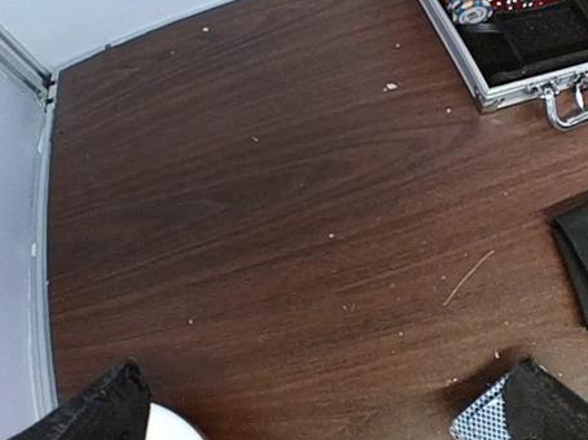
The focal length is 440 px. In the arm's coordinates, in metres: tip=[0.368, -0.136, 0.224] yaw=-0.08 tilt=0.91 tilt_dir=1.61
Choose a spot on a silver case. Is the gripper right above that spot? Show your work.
Silver case: at (582, 78)
Where the gripper would land: (373, 379)
Offset right in the image ≈ 0.195 m
Offset up in the image ≈ 0.222 m
Image right, in the arm's axes = (cos(yaw), sin(yaw)) = (cos(-0.08), sin(-0.08)) = (0.997, -0.080)
Image up, in the arm's axes = (-sin(yaw), cos(yaw)) = (0.080, 0.997)
Move = offset right × image right + offset up × image up = 0.195 × (0.997, -0.080) + 0.222 × (0.080, 0.997) = (0.212, 0.206) m
Target = tip + move = (0.368, -0.136) + (0.212, 0.206) = (0.580, 0.070) m
Length of the move = √(0.212² + 0.206²) = 0.296 m
Lined up (within 0.02 m)? 0.296 ≥ 0.02, so no
